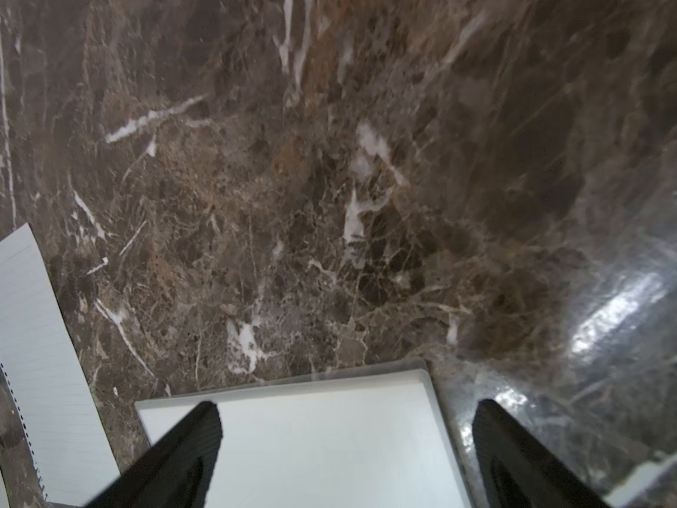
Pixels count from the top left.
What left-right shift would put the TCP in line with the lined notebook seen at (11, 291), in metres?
left: 0.310
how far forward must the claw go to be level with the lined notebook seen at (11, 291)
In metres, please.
0.161
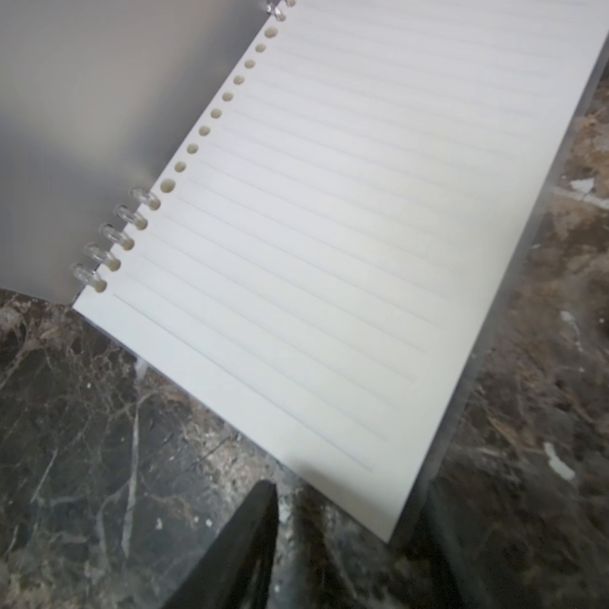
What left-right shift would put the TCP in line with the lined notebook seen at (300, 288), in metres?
left: 0.019
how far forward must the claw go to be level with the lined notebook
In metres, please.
0.051
